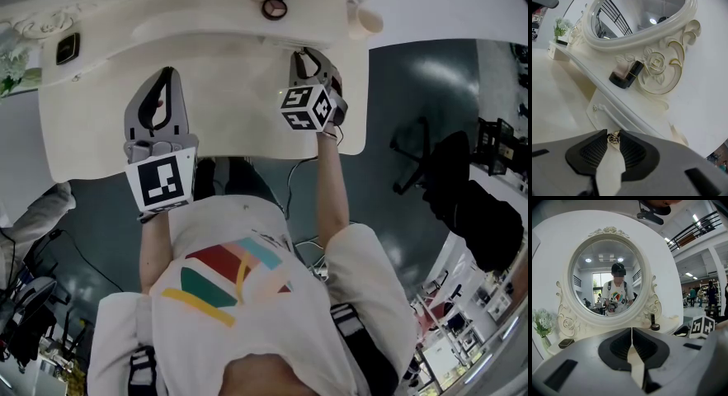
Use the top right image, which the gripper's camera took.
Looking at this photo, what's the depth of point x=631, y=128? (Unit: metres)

0.105 m.

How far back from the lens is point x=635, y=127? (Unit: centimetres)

9.7 cm.

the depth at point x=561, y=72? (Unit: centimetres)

17.6 cm.

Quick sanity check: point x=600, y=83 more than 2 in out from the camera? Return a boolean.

True

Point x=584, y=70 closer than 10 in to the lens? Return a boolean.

True

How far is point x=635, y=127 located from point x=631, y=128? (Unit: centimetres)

1.1 cm.

